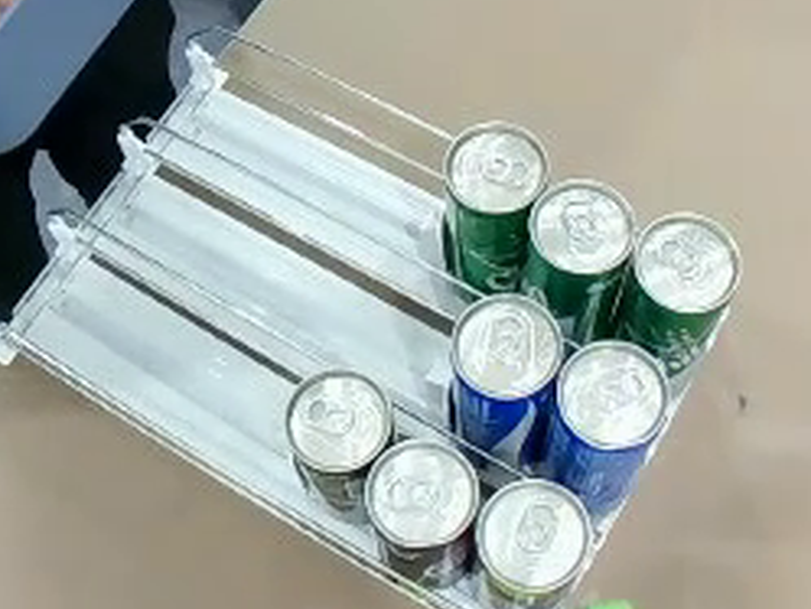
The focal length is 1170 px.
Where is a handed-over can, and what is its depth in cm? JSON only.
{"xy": [685, 262], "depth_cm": 53.0}
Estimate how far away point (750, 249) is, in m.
0.673
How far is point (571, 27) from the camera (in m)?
0.758
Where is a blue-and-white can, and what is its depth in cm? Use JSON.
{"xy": [503, 343], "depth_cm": 52.9}
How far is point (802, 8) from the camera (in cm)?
73.7
